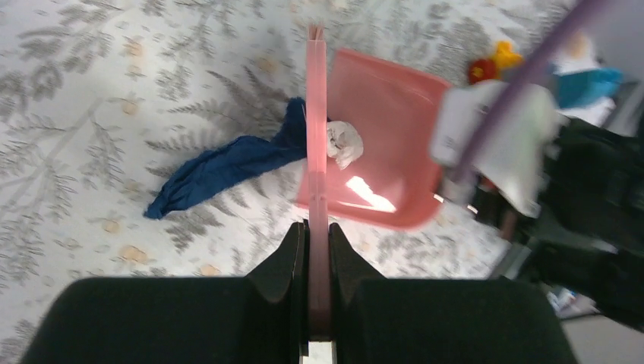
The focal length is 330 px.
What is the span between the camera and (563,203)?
0.612 feet

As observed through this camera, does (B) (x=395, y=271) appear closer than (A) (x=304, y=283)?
No

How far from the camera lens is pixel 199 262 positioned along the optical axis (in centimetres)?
26.9

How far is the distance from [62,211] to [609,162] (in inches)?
13.42

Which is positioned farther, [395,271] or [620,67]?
[620,67]

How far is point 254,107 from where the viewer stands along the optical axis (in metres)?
0.271

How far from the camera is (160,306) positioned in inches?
1.28

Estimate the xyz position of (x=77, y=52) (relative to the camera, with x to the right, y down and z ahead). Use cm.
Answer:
(-16.8, -9.1, 22.0)

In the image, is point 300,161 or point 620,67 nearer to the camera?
point 300,161

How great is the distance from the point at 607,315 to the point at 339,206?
326 mm

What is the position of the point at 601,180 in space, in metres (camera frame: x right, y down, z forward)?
(0.146, -0.002, 0.170)

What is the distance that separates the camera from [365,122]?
0.310m

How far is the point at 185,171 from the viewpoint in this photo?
251 millimetres

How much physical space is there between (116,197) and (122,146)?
0.124ft

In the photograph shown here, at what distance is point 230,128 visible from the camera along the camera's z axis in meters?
0.266

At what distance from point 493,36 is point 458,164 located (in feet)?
0.934

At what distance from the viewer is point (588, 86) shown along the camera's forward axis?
0.266 metres
